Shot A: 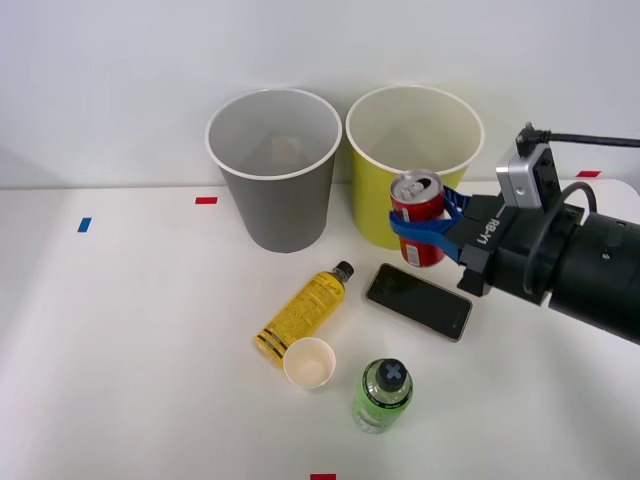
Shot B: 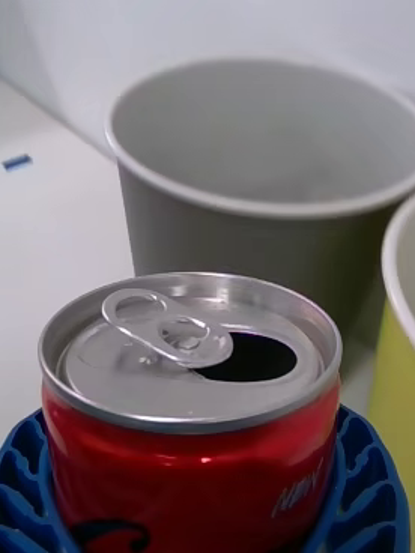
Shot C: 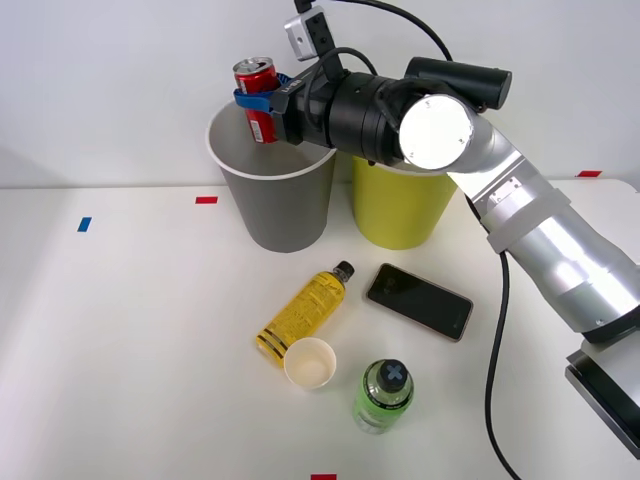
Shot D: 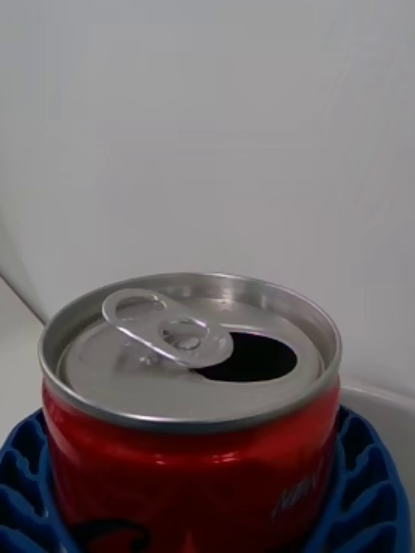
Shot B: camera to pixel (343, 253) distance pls 327mm.
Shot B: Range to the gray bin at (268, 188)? 497mm.
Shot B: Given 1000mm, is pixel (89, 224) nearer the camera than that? Yes.
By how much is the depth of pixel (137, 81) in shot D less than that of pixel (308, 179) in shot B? 163mm.
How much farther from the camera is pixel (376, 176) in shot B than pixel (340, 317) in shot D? 158mm.
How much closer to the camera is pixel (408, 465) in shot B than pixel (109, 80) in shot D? 62mm.
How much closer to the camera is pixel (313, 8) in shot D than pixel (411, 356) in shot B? 33mm.
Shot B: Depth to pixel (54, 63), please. 775mm.
